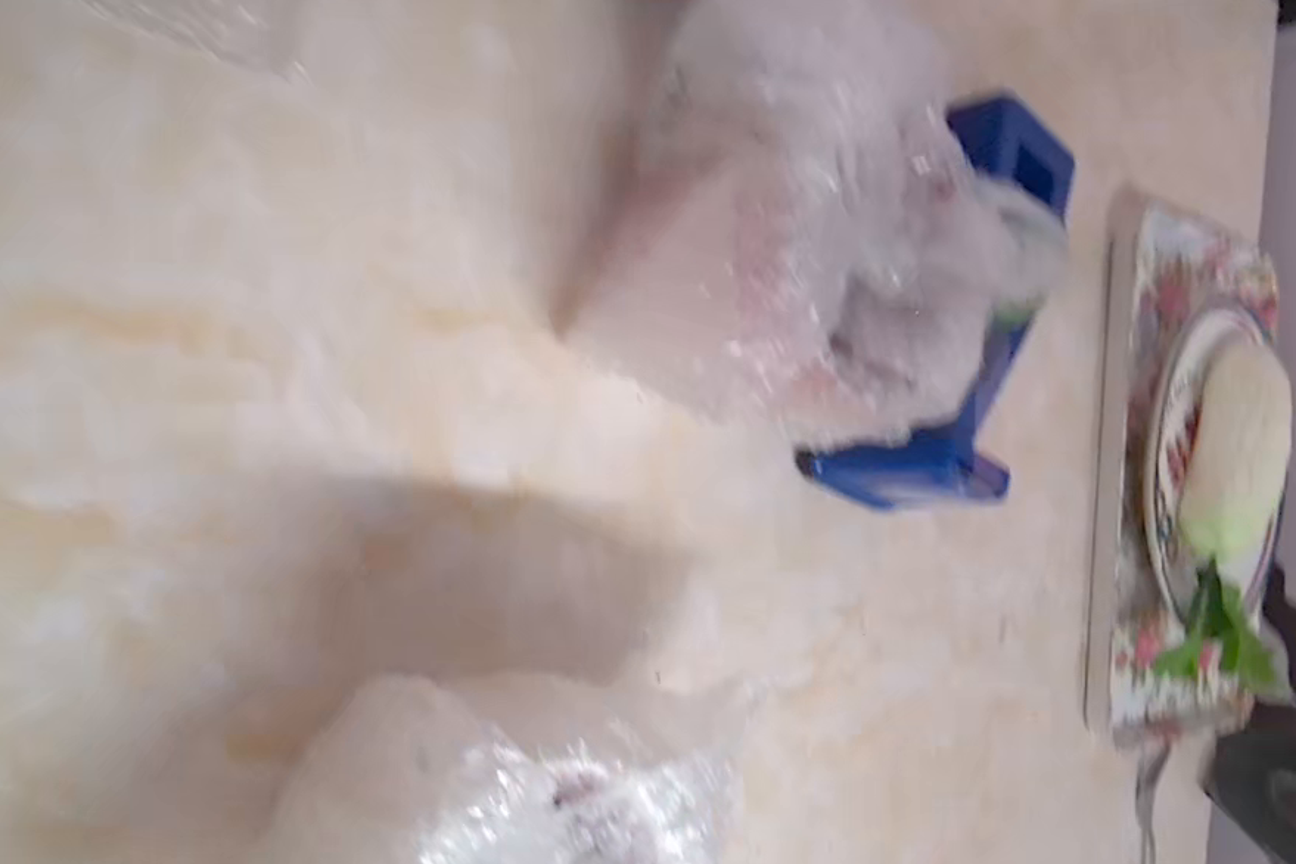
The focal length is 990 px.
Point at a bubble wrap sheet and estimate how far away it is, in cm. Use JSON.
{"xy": [805, 272], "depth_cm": 27.2}
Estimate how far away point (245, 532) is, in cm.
27.8
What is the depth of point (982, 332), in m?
0.318
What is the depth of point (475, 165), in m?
0.315
